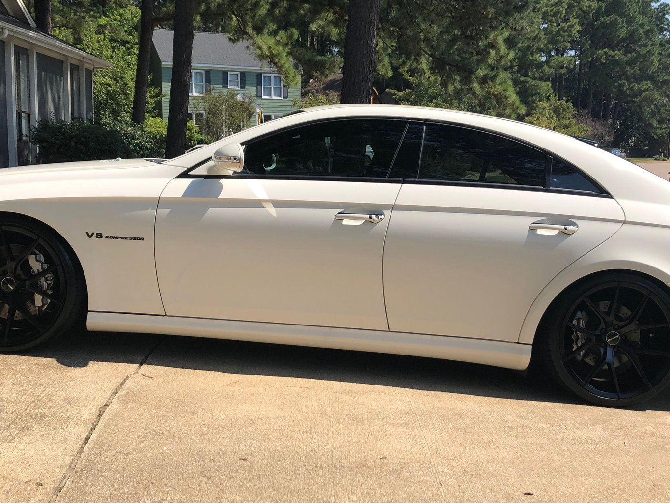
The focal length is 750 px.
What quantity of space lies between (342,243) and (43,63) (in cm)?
1553

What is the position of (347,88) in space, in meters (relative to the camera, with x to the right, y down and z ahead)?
(0.18, -2.39, 10.99)

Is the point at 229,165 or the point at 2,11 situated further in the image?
the point at 2,11

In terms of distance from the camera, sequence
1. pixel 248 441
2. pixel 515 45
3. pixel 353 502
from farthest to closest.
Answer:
pixel 515 45 → pixel 248 441 → pixel 353 502

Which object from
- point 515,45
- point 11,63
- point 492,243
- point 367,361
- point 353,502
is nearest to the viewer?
point 353,502

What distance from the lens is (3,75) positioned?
14.8 metres

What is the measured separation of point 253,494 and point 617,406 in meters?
2.16

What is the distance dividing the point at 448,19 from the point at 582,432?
14.6 metres

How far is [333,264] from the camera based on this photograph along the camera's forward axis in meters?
3.99

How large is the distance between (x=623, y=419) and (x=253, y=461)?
193cm

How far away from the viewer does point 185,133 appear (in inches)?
793

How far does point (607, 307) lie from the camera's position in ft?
12.9

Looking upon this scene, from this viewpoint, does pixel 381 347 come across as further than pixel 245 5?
No

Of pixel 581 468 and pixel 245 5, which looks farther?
pixel 245 5

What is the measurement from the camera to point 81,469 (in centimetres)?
290

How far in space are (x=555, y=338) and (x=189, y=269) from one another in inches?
78.1

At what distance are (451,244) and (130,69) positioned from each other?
136 feet

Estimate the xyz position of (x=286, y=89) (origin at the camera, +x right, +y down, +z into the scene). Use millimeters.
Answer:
(-3309, -11052, 51275)

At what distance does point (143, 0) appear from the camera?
77.0ft

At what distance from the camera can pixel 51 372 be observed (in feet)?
13.0

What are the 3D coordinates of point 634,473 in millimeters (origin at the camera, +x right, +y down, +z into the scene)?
(1230, 910, 3098)

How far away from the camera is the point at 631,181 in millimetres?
3994

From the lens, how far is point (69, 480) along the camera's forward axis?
281cm
